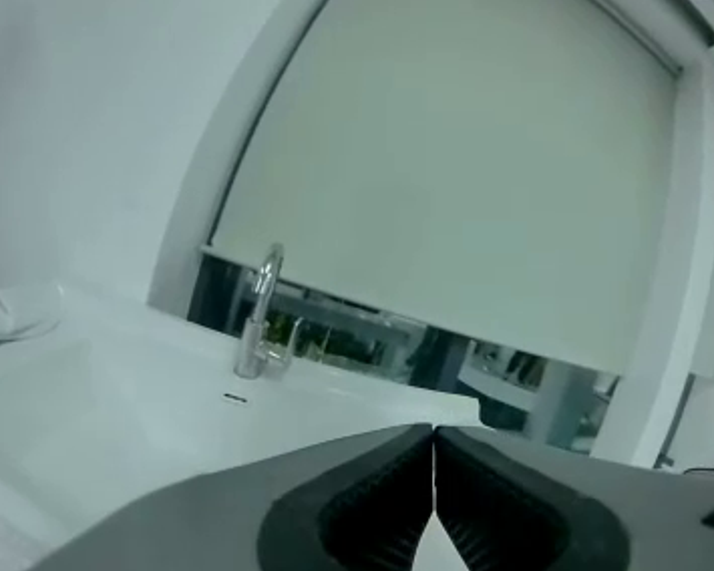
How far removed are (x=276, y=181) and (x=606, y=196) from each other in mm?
1085

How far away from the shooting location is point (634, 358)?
2.845 ft

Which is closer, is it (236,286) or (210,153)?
(210,153)

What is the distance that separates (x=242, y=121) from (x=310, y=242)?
35.9cm

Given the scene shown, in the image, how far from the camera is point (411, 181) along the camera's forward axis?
0.785m

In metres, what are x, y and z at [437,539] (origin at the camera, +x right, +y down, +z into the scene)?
(0.078, 0.297, 0.284)

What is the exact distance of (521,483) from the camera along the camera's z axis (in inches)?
2.33

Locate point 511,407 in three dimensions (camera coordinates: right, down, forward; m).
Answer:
(0.839, 0.700, 1.481)

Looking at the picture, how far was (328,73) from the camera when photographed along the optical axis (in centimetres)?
74.9

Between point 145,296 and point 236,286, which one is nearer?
point 145,296

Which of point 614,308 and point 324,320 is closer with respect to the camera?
point 614,308

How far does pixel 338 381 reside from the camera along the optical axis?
63.2 cm

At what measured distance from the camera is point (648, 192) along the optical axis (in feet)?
2.707

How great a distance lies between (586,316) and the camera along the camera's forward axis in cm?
84.8

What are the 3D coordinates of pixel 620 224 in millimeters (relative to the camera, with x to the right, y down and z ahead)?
(948, -227, 828)

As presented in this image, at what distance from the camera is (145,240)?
59.9cm

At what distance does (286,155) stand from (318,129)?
10.9cm

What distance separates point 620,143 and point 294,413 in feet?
4.468

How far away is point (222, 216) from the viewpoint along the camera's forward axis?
776 mm

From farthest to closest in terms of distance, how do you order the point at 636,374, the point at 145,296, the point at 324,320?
the point at 324,320, the point at 636,374, the point at 145,296

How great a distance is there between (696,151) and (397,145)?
132.8cm

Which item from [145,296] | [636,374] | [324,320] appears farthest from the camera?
[324,320]

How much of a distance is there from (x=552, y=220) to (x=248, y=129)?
3.058 ft
